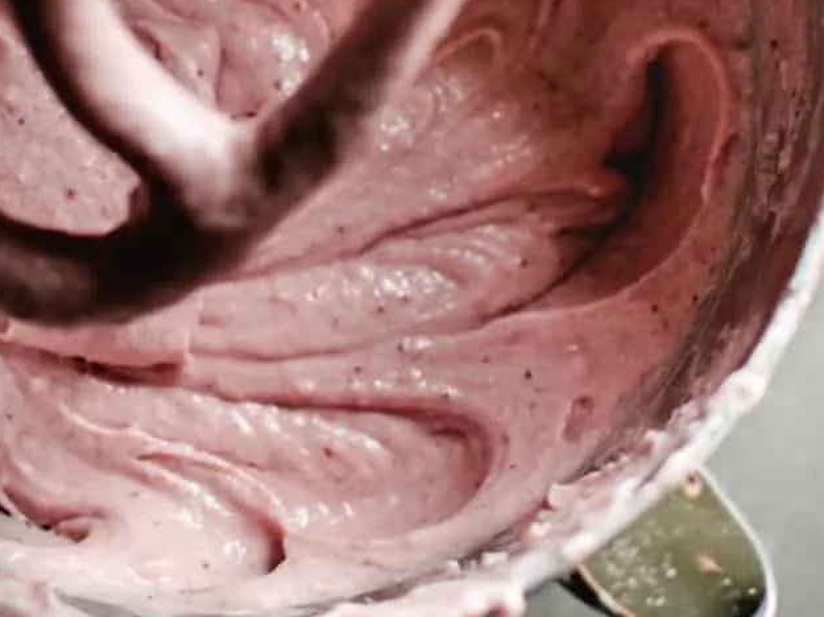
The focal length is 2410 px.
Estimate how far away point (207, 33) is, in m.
0.494
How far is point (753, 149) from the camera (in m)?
0.440
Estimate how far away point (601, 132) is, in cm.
47.6
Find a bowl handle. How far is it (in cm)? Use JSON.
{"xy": [686, 582], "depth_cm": 42.2}
